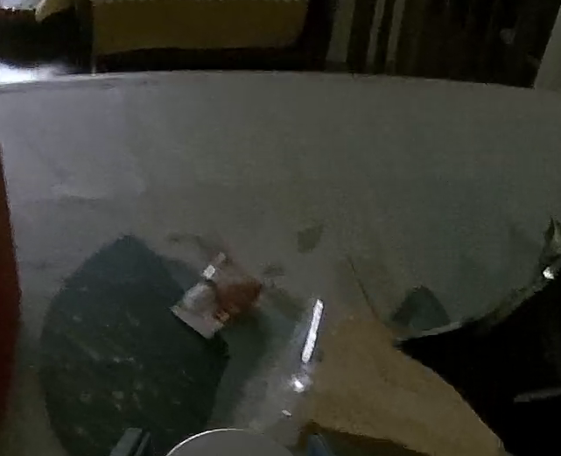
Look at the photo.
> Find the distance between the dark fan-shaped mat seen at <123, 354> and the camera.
Approx. 13.0 inches.
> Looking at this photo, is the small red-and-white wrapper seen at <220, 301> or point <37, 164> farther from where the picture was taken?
Point <37, 164>.
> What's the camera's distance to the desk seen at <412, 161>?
Approx. 20.8 inches.
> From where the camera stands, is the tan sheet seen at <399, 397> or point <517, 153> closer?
The tan sheet seen at <399, 397>.
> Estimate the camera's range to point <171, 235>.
Approx. 16.1 inches.
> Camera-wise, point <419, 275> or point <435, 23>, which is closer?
Point <419, 275>.
